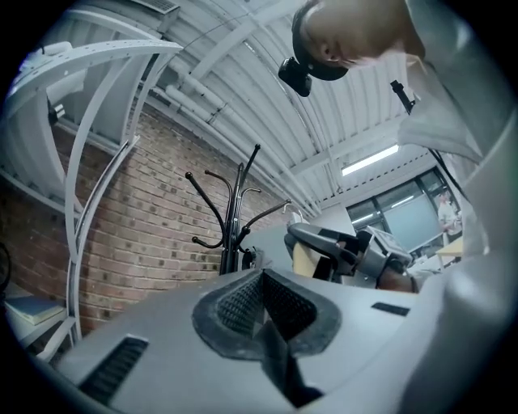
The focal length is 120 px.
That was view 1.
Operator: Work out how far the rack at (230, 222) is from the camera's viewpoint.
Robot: ~41.2 cm.
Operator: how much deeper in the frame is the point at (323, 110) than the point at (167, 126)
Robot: ~45.8 cm.
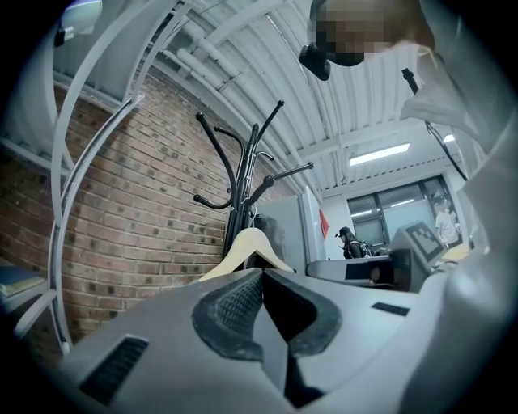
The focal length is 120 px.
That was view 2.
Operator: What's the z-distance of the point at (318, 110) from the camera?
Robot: ~136.1 cm.
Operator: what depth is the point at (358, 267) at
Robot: ~10.6 cm.
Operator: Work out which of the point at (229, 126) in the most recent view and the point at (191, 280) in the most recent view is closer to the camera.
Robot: The point at (191, 280) in the most recent view.
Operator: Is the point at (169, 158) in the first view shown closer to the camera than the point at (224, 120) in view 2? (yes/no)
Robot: Yes.
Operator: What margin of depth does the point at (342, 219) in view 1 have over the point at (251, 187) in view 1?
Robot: ~143.4 cm.
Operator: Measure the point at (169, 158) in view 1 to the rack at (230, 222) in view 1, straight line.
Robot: ~85.9 cm.
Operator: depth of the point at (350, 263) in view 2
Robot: ~11.4 cm.
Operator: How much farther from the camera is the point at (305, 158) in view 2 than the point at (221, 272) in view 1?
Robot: 162.5 cm.
